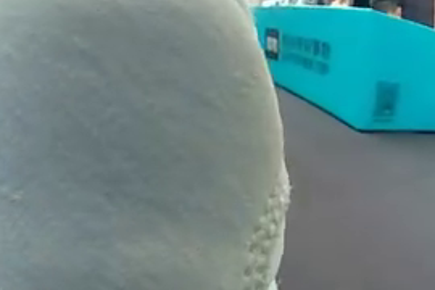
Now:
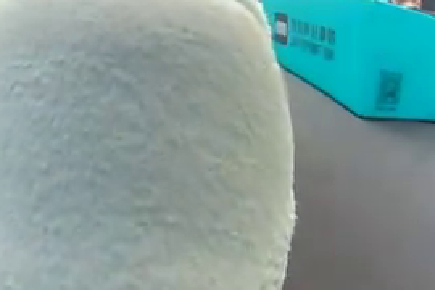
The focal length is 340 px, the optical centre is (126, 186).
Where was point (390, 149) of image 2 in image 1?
[390, 158]
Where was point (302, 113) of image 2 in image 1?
[298, 126]
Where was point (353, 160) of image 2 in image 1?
[356, 170]
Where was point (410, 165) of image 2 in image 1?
[410, 173]
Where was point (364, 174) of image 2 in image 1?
[369, 184]
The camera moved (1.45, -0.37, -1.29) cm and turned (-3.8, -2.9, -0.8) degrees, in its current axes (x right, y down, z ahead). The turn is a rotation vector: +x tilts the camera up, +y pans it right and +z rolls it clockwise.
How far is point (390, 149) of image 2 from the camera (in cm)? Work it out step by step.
Match in image 1: (390, 158)
Lens distortion: too large to triangulate
Depth ~ 25.4 cm
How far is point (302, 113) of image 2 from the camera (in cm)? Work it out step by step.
Match in image 1: (298, 126)
Lens distortion: too large to triangulate
Depth ~ 33.4 cm
